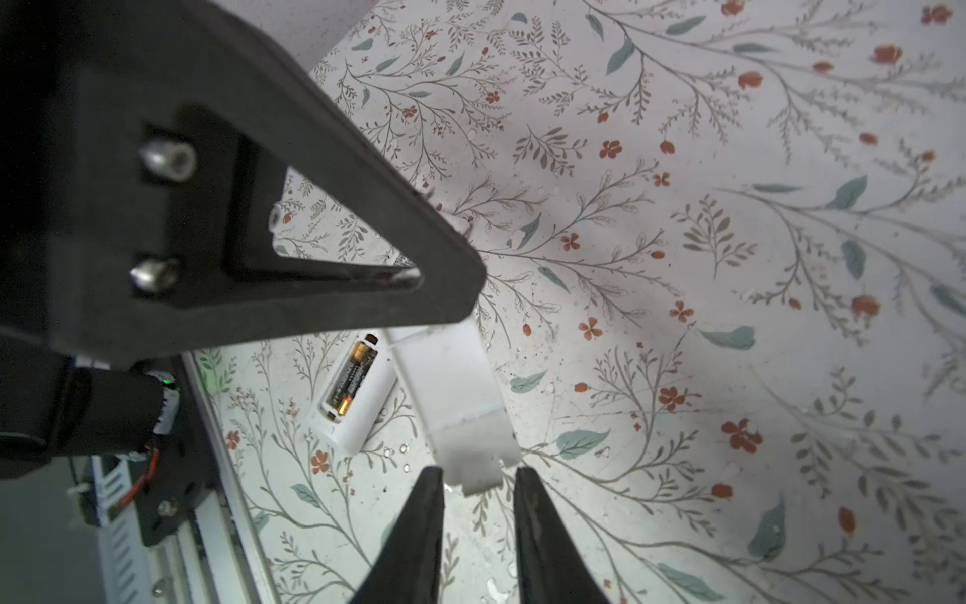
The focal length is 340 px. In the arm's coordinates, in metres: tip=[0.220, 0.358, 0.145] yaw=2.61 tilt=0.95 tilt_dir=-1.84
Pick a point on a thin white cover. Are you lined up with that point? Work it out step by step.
Thin white cover: at (454, 398)
Spot straight below the gripper: (477, 485)
Error right in the picture ≈ -0.002 m
Error up in the picture ≈ 0.021 m
Picture right, in the arm's axes = (cos(yaw), sin(yaw)) = (cos(2.61), sin(2.61)) = (-0.862, 0.507)
Picture up, in the arm's axes = (-sin(yaw), cos(yaw)) = (-0.507, -0.862)
Move = error right × picture right + error up × picture up = -0.002 × (-0.862, 0.507) + 0.021 × (-0.507, -0.862) = (-0.009, -0.019) m
Goal = tip + move = (0.220, 0.358) + (-0.009, -0.019) = (0.211, 0.339) m
Distance to move = √((-0.009)² + (-0.019)²) = 0.021 m
Lined up (within 0.02 m)? 0.021 ≥ 0.02, so no
